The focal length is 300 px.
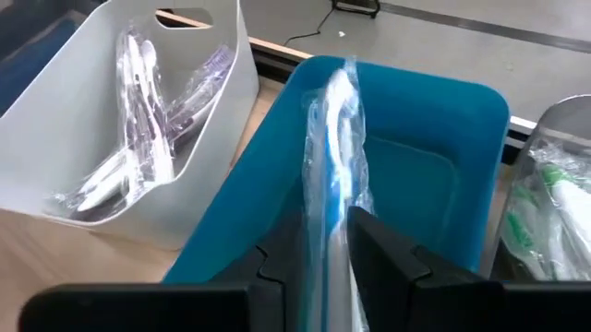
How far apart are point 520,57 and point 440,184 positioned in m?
1.52

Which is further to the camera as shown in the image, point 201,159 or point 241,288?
point 201,159

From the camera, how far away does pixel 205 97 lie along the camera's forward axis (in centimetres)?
25.7

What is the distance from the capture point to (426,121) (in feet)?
0.66

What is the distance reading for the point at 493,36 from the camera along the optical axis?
4.673 ft

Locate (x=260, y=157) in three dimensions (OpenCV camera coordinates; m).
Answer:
(-0.025, -0.005, 0.182)

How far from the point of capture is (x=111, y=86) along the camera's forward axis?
0.883 feet

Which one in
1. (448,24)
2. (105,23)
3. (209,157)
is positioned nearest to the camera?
(209,157)

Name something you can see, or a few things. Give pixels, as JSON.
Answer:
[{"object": "wrapped toothbrush", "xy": [334, 158]}]

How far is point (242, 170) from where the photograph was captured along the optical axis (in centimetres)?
17.0

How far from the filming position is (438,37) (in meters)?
1.48

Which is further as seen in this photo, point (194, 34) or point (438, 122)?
point (194, 34)

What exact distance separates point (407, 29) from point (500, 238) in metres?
1.63

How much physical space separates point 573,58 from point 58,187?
1.79 metres

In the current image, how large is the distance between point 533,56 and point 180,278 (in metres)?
1.70

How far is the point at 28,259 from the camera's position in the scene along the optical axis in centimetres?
23.7

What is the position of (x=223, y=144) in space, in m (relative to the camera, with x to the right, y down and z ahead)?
(-0.060, -0.017, 0.228)

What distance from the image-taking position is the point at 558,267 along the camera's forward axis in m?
0.14
